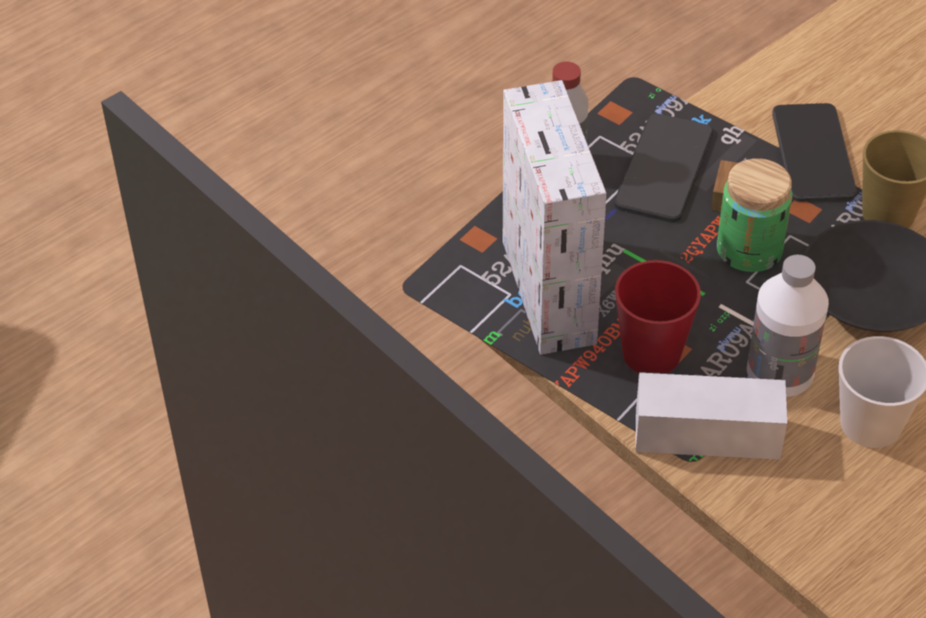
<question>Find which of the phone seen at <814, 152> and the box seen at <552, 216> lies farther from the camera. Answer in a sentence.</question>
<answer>I'd go with the phone.</answer>
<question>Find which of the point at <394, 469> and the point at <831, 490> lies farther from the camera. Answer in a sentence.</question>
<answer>I'd go with the point at <831, 490>.</answer>
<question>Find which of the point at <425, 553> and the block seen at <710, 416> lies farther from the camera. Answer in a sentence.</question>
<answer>I'd go with the block seen at <710, 416>.</answer>
